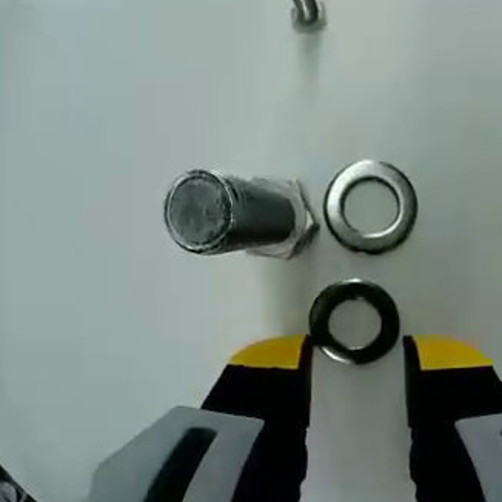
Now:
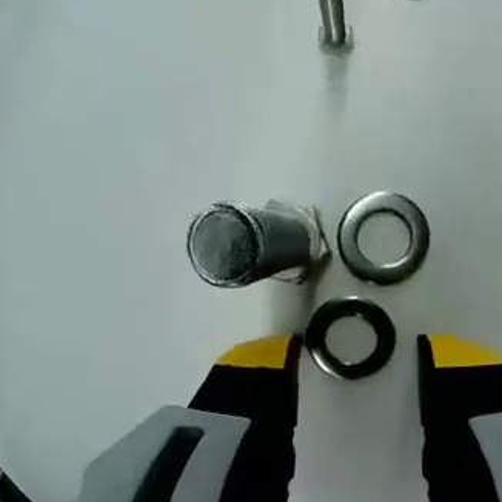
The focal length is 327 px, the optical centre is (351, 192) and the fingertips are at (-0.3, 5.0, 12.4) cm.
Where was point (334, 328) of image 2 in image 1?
[338, 313]
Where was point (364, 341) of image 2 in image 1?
[368, 324]
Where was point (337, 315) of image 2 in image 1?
[340, 299]
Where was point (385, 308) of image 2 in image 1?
[387, 290]
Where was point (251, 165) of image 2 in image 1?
[234, 146]
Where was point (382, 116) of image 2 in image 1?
[359, 87]
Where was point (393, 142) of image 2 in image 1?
[372, 111]
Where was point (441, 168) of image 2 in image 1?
[423, 135]
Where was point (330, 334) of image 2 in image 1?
[333, 320]
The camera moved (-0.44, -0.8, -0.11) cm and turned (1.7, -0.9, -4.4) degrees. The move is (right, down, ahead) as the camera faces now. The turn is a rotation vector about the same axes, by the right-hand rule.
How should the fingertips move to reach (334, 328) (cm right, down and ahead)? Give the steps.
Same point in image 1: (338, 313)
Lens distortion: too large to triangulate
Depth ~ 13.1 cm
Right of the camera ~ -0.7 cm
Down from the camera ~ 5.8 cm
Offset = (right, down, depth) - fingertips = (-0.7, 5.8, 13.1) - (-0.3, 5.0, 12.4) = (-0.4, 0.8, 0.7) cm
Between the fingers? maybe
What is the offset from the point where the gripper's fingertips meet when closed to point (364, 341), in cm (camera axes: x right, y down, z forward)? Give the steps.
Same point in image 1: (368, 324)
Lens distortion: too large to triangulate
Depth ~ 13.0 cm
Right of the camera ~ 0.5 cm
Down from the camera ~ 6.4 cm
Offset = (right, down, depth) - fingertips = (0.5, 6.4, 13.0) - (-0.3, 5.0, 12.4) = (0.8, 1.4, 0.6) cm
Between the fingers? maybe
